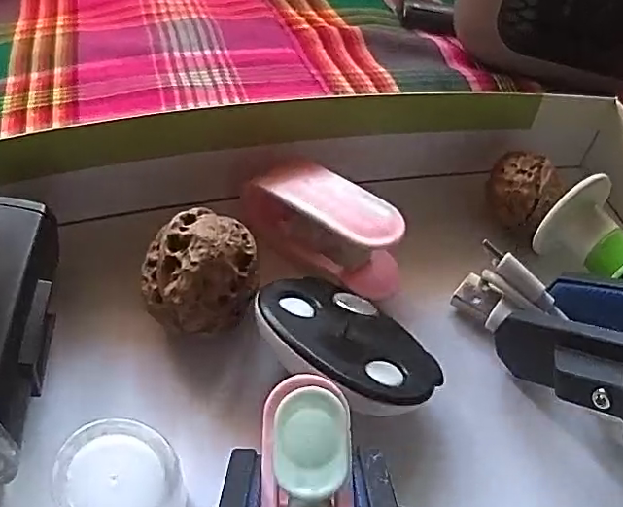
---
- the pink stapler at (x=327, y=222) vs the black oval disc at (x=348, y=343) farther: The pink stapler.
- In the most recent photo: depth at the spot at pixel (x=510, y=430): 5.7 in.
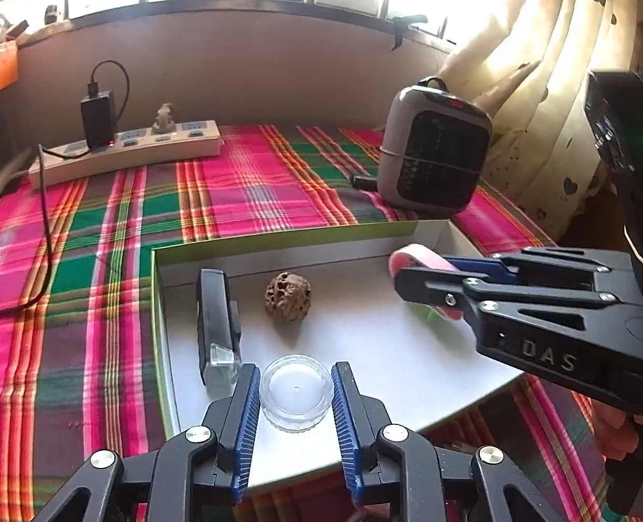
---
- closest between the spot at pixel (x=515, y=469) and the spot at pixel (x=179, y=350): The spot at pixel (x=515, y=469).
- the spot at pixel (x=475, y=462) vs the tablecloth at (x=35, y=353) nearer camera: The spot at pixel (x=475, y=462).
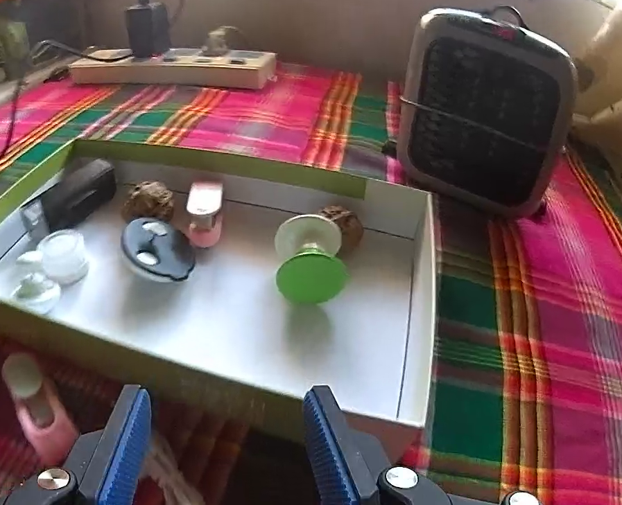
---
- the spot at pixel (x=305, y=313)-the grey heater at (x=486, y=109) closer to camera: The spot at pixel (x=305, y=313).
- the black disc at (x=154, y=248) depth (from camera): 8.0 in.
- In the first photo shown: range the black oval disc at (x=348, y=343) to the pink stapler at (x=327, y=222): 1.4 in.
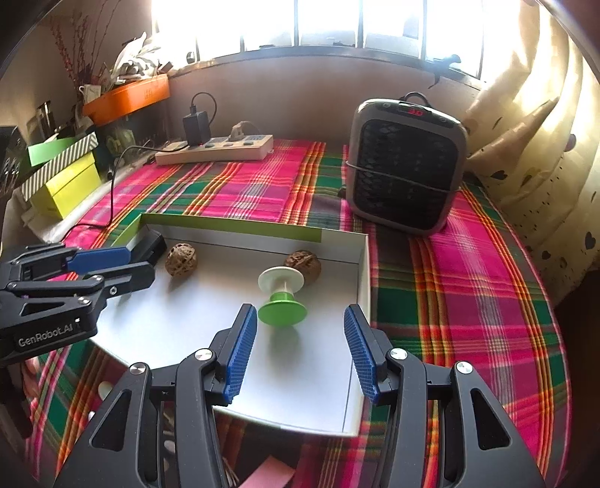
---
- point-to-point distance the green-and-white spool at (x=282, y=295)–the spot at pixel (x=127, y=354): 5.5 in.
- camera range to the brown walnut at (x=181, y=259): 7.1 in.
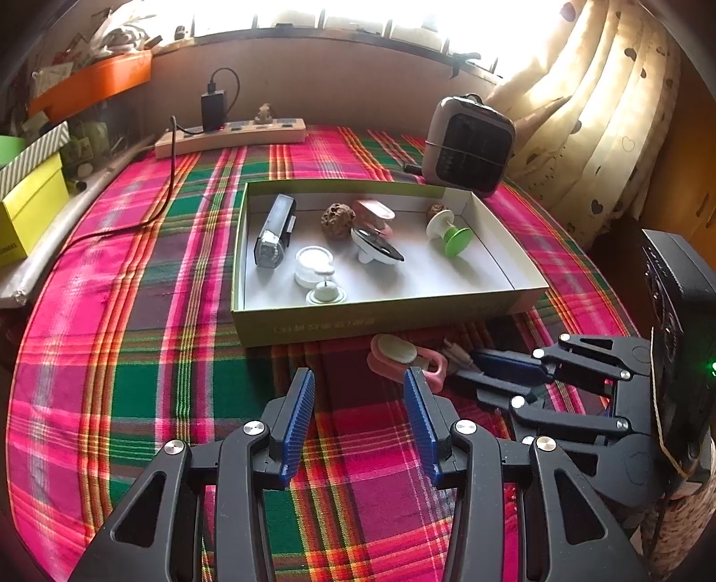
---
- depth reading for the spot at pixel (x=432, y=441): 2.8 in.
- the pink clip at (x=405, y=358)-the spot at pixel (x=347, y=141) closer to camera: The pink clip at (x=405, y=358).
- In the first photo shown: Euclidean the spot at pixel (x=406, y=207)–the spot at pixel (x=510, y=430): 3.1 in.
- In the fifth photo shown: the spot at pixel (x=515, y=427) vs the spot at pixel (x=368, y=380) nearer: The spot at pixel (x=515, y=427).
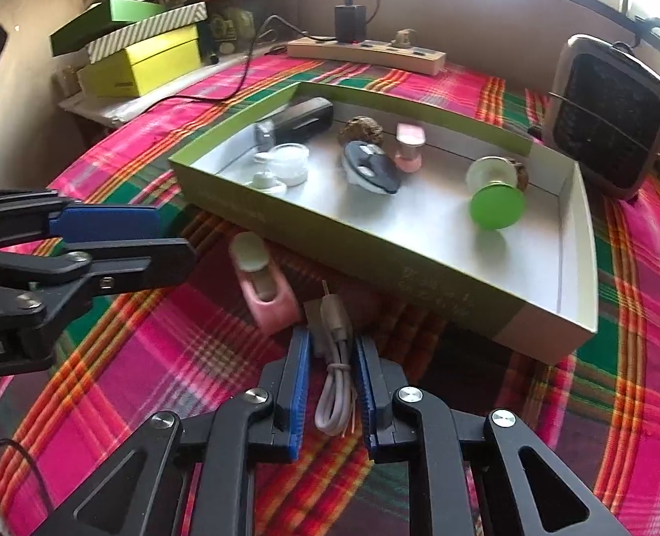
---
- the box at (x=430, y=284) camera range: 4.7 in.
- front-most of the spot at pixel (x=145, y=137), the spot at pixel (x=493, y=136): The spot at pixel (x=493, y=136).
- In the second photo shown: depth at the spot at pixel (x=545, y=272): 5.4 in.
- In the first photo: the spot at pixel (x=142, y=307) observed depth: 6.0 in.
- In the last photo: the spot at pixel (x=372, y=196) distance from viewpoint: 7.3 in.
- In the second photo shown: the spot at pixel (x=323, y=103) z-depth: 21.0 in.
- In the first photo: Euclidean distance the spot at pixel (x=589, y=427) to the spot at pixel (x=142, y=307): 4.9 in.
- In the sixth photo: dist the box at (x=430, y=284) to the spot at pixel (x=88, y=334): 7.2 in.
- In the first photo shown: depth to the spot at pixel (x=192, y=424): 5.3 in.
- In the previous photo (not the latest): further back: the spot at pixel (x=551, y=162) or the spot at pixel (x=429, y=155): The spot at pixel (x=551, y=162).
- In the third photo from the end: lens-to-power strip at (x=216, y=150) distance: 14.8 in.
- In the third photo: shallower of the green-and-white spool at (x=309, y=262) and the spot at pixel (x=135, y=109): The green-and-white spool at (x=309, y=262).
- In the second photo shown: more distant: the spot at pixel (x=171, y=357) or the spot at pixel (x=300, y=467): The spot at pixel (x=171, y=357).
